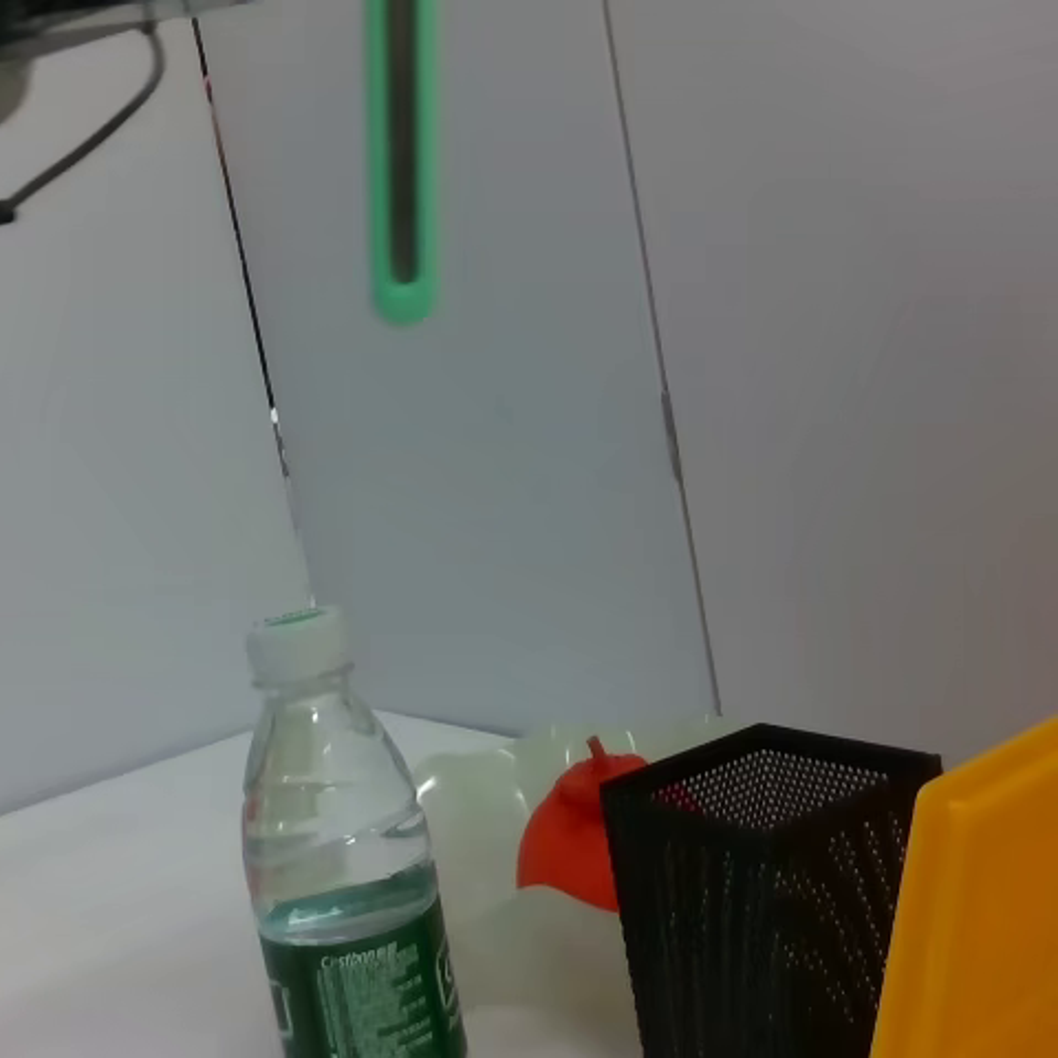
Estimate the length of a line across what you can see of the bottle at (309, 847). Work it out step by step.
Physical span ≈ 5.7 cm
Endpoints: (246, 859), (426, 825)
Span in the image = √((426 - 246)² + (859 - 825)²) = 183 px
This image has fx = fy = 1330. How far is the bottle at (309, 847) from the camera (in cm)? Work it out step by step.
Depth = focal length · physical span / span in the image = 1330 · 5.7 / 183 = 41.4 cm
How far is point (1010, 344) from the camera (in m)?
0.533
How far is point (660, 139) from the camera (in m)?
0.657
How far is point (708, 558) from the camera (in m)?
0.695
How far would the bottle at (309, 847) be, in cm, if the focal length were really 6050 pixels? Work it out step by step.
Depth = focal length · physical span / span in the image = 6050 · 5.7 / 183 = 188.4 cm
